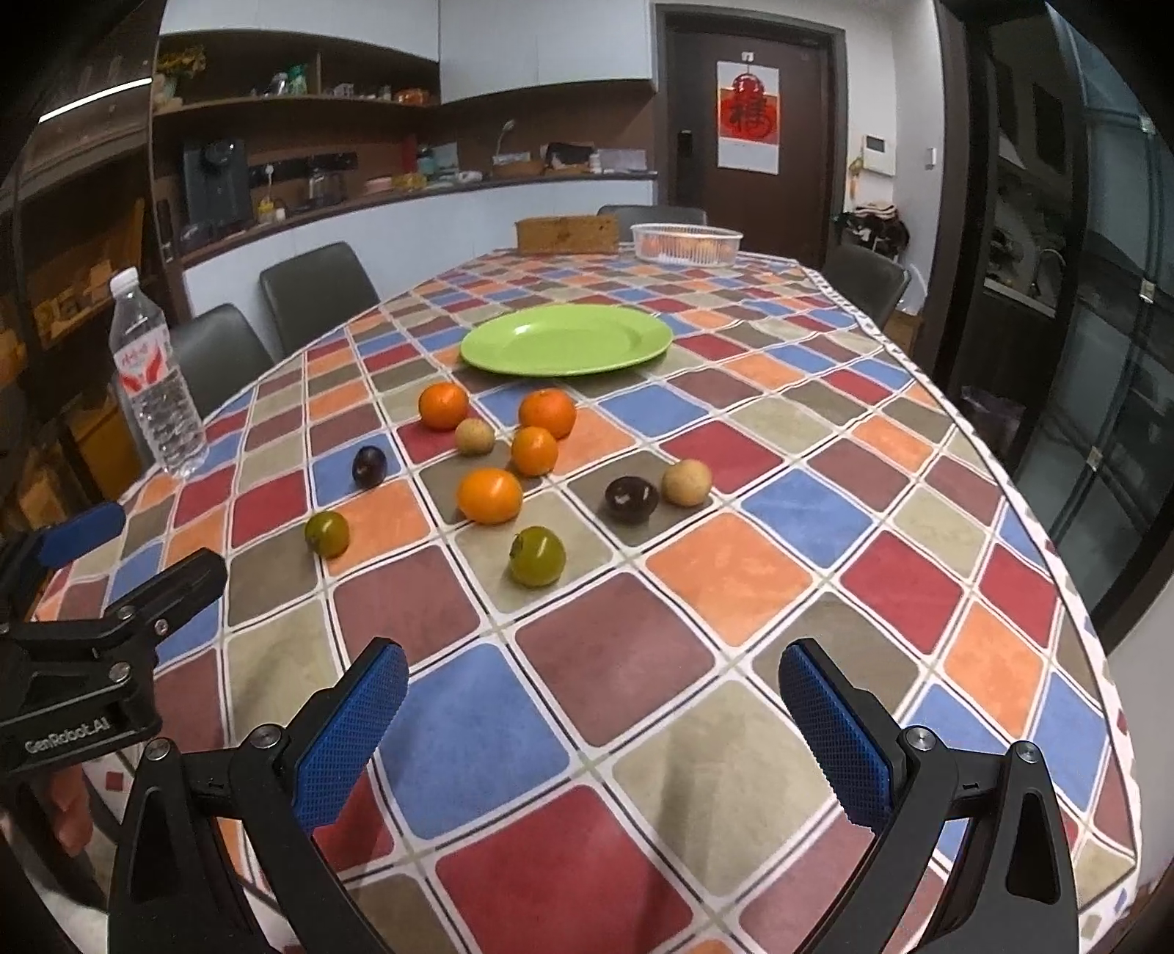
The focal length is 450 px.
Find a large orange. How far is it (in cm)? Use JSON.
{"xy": [548, 409], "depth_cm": 30.0}
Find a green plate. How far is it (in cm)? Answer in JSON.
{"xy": [548, 339], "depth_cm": 46.9}
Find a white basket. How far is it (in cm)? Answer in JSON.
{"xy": [662, 243], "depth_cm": 86.1}
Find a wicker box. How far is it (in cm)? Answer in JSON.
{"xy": [556, 233], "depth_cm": 95.8}
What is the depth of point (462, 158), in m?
1.818
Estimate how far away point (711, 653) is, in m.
0.184
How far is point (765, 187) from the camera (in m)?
1.837
